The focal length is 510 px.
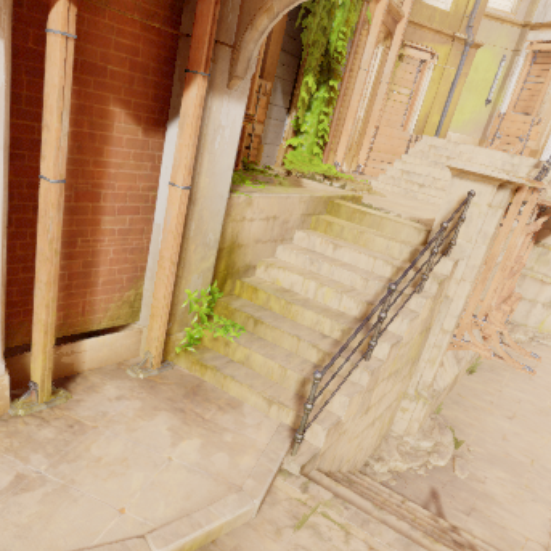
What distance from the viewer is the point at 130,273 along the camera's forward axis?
598 centimetres

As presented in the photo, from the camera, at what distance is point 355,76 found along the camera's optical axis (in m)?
15.5

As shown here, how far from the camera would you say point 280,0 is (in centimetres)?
526

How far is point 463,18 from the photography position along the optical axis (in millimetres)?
18060

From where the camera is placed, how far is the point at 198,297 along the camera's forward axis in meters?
6.49

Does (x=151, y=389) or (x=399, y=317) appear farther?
(x=399, y=317)

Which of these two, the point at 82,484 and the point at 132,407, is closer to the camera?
the point at 82,484

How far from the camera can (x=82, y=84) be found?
4803mm

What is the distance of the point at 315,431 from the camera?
5.49 metres

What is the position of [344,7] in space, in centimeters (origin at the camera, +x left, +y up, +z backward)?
(-149, 592, -1272)

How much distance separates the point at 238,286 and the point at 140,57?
3283mm

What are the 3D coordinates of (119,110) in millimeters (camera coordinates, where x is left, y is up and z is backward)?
(1540, 1573, -5195)

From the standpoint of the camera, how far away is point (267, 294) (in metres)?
7.22

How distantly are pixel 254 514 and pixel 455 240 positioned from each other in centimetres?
518

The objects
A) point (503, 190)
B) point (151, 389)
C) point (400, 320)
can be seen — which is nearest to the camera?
point (151, 389)

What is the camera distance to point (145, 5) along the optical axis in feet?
16.7

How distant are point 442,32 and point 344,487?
53.6ft

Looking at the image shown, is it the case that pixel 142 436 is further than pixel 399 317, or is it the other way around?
pixel 399 317

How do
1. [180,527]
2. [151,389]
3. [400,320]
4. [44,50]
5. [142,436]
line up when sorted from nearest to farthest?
[180,527]
[44,50]
[142,436]
[151,389]
[400,320]

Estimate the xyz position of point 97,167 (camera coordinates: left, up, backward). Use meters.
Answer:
(1.78, 1.03, -5.18)

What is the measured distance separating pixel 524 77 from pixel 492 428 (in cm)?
1623

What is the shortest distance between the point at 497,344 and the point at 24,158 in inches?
512

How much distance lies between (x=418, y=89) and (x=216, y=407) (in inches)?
611
